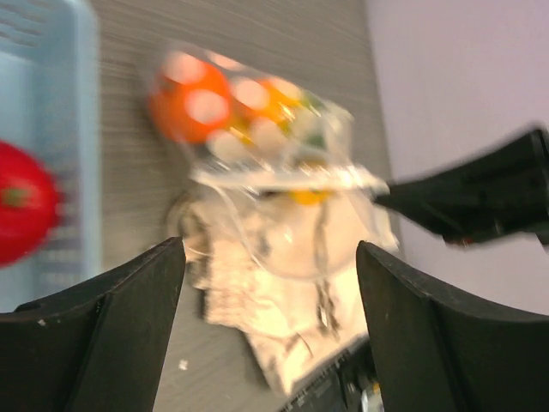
Prompt: does the point at (302, 45) sit closer to the lens than the point at (459, 220) does
Return a boolean.
Response: false

Prompt: For the point at (165, 322) and the point at (191, 342), which is farther from the camera?
Response: The more distant is the point at (191, 342).

Prompt: Which is further off, the point at (429, 138) or the point at (333, 386)?
Response: The point at (429, 138) is deeper.

Prompt: Please report the distance between the lens and the point at (449, 309). [mm]
Response: I'd say 72 millimetres.

